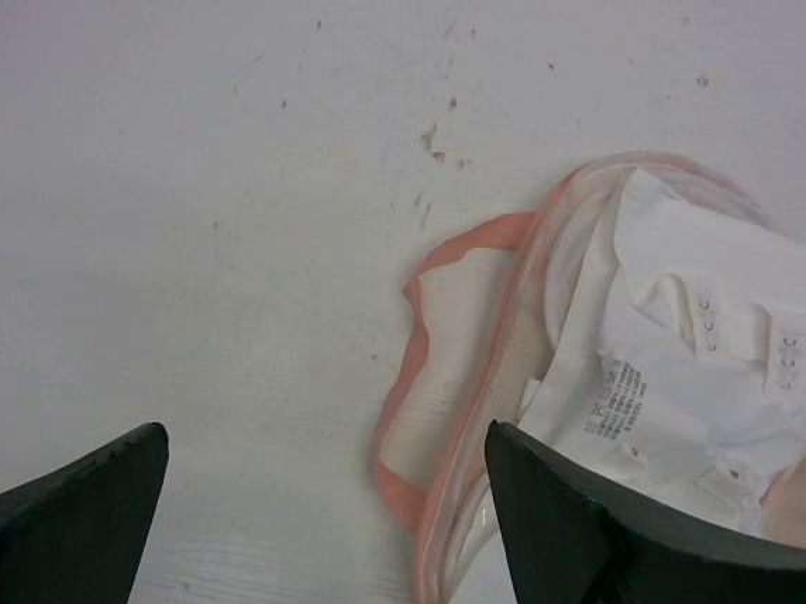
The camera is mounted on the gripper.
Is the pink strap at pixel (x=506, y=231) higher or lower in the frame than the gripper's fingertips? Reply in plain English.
In the frame, the pink strap at pixel (x=506, y=231) appears higher than the gripper's fingertips.
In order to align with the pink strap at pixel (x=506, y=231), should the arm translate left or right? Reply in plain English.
To line up with the pink strap at pixel (x=506, y=231), the gripper must shift right.
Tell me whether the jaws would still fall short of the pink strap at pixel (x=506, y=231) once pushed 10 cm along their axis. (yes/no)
yes
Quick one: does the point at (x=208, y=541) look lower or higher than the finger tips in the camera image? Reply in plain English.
In the camera image, the point at (x=208, y=541) appears lower than the finger tips.
